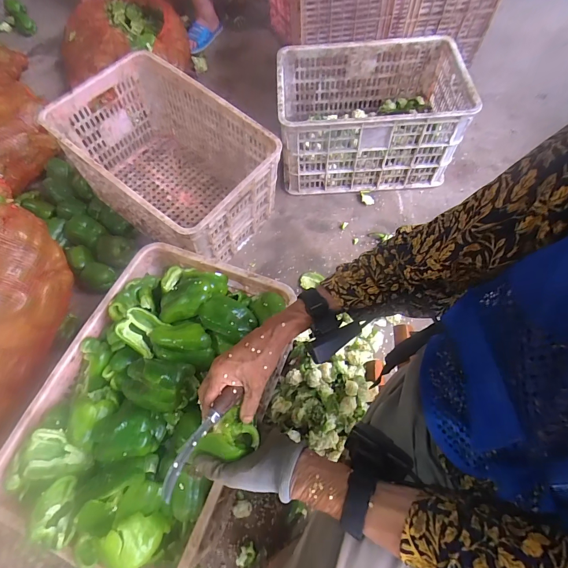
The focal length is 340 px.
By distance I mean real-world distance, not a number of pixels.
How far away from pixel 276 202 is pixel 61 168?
2.934 feet

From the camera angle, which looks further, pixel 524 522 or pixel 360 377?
pixel 360 377

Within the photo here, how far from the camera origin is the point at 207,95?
3.121 feet

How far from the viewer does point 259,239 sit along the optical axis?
1.127 m

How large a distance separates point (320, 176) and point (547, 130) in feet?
3.448

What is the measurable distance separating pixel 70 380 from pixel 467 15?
1.635 meters

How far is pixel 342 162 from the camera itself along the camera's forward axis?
1.124 meters

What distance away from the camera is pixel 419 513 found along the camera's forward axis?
1.021ft

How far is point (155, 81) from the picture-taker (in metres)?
1.076

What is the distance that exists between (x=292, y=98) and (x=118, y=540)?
1.382m

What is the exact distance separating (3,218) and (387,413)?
35.95 inches

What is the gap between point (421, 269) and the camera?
36.8cm

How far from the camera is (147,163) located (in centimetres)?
126.9

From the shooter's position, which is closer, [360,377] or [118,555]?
[118,555]

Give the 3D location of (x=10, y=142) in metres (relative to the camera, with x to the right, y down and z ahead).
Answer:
(-1.030, -0.532, 1.261)

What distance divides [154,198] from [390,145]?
0.804 meters

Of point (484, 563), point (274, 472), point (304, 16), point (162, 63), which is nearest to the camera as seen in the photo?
point (484, 563)

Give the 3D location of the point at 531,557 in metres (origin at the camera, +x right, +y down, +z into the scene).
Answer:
(0.183, 0.202, 0.248)

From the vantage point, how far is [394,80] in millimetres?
1242

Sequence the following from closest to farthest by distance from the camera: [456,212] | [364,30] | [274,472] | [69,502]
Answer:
[456,212]
[274,472]
[69,502]
[364,30]

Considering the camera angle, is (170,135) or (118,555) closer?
(118,555)

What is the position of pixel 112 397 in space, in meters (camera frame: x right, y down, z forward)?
(-0.299, 0.198, 0.585)

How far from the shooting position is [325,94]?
1272 mm
